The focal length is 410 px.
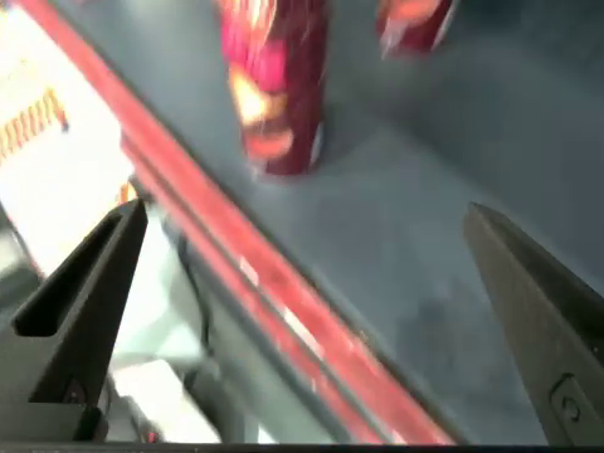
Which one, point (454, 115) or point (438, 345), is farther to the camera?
point (454, 115)

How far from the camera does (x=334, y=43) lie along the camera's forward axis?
1.350ft

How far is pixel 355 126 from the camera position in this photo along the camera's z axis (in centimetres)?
36.5

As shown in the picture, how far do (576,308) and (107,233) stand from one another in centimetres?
10.7

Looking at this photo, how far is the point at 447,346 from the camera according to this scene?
0.920 feet

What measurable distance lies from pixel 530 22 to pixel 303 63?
27.9cm

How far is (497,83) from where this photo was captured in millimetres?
387

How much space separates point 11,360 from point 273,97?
0.204 meters

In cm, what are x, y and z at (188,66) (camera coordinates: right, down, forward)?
(-11.3, -15.9, 40.1)

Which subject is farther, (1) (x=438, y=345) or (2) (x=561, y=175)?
(2) (x=561, y=175)

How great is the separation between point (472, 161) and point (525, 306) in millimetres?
278

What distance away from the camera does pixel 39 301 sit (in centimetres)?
7.9

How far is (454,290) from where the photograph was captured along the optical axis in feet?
0.977

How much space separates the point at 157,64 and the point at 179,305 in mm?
957

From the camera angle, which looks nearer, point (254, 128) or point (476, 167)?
point (254, 128)

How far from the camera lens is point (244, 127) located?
28.9 centimetres

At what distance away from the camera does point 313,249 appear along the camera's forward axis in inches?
12.29

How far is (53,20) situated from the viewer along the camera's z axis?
1.496ft

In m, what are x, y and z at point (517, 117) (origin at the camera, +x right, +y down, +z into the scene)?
(0.188, -0.095, 0.369)

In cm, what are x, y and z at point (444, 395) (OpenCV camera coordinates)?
(9.1, 10.8, 26.7)

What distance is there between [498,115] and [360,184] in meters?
0.145
